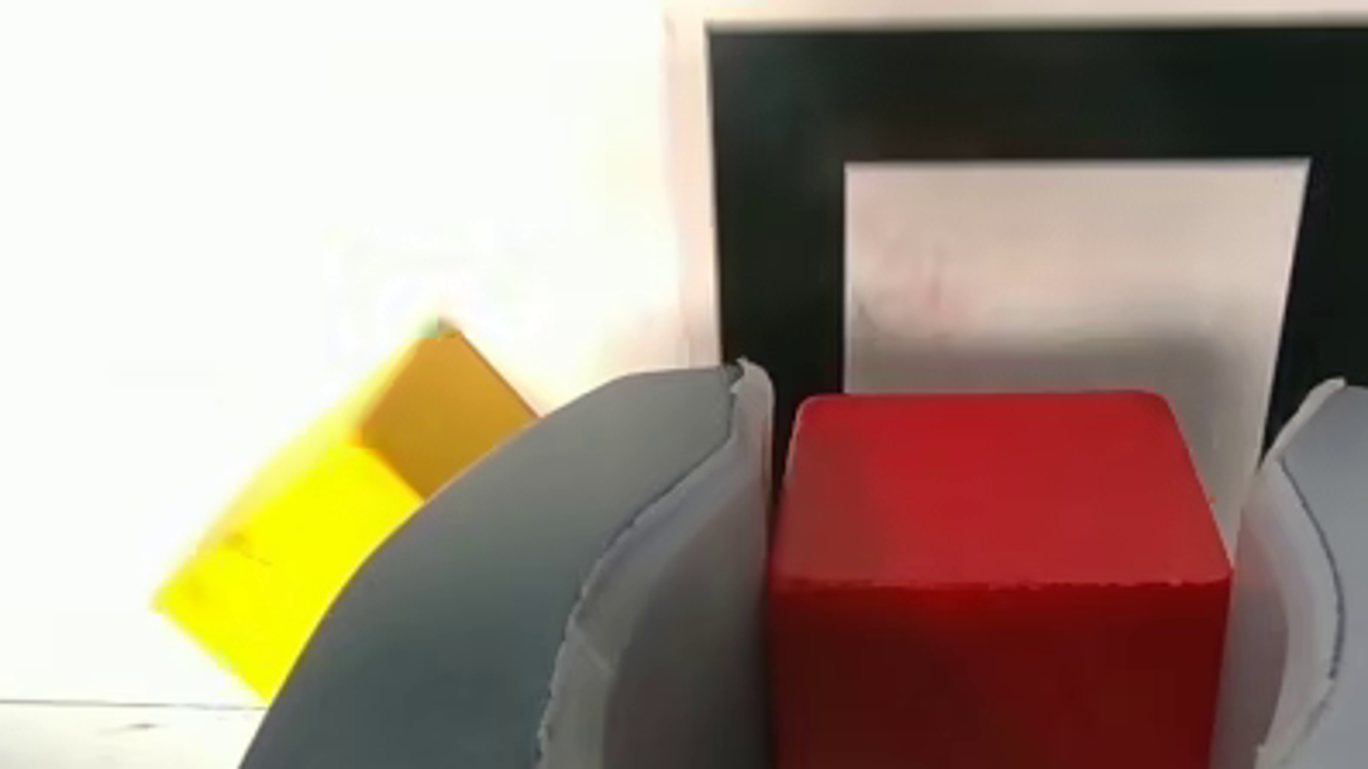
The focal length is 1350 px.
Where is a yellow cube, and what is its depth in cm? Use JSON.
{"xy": [329, 501], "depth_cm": 16.4}
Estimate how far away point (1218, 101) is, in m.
0.17
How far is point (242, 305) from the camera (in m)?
0.20
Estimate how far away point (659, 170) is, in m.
0.18
